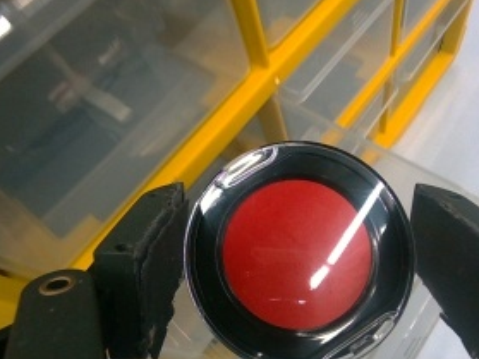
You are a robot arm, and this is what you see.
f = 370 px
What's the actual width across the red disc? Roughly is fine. 0.03 meters
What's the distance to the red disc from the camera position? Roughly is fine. 0.08 meters
